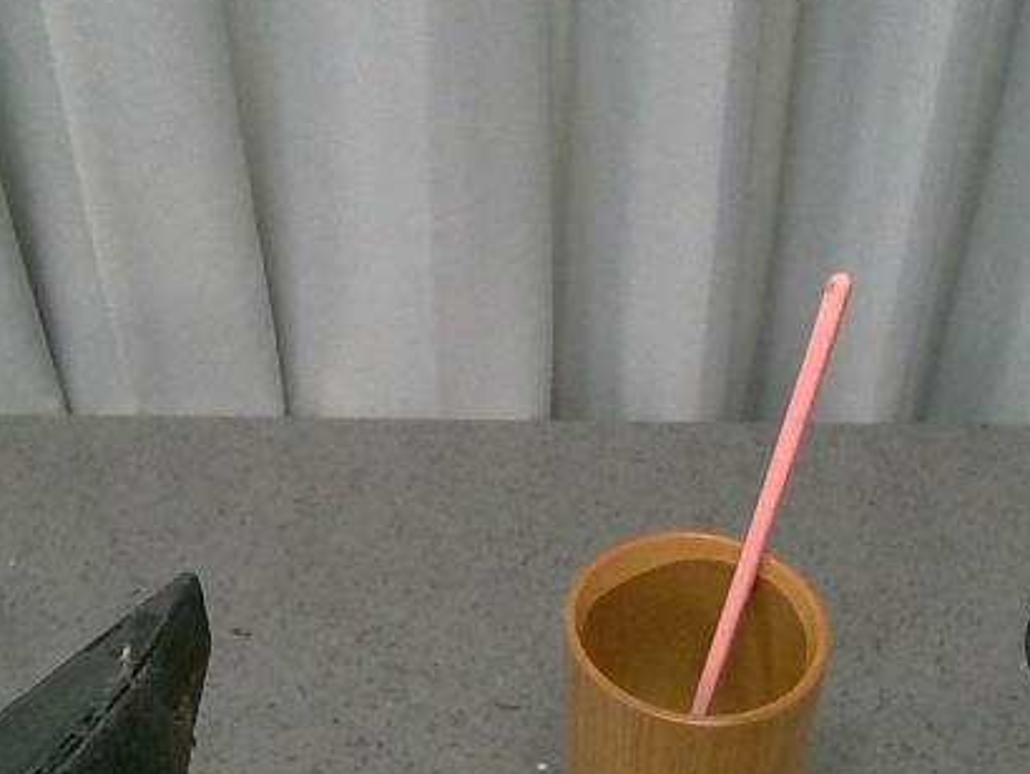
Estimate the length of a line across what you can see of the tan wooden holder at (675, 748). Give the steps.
True span: about 7.2 cm
Endpoints: (569, 748), (807, 748)
Span in pixels = 807 - 569 = 238 px
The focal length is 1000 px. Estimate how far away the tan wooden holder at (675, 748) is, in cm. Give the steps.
Depth = focal length * true span / span in pixels = 1000 * 7.2 / 238 = 30.3 cm
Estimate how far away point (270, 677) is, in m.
0.453
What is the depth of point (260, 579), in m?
0.509
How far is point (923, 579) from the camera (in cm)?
50.9
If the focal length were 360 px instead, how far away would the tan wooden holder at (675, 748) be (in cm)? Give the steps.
Depth = focal length * true span / span in pixels = 360 * 7.2 / 238 = 10.9 cm
